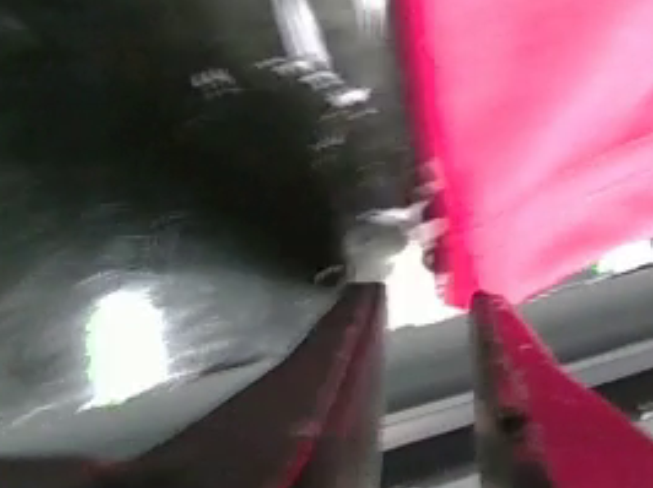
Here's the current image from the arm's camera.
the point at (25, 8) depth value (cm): 11
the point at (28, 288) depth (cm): 13
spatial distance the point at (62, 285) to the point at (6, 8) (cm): 4
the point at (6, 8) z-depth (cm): 11
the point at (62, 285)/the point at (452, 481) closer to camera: point at (62, 285)
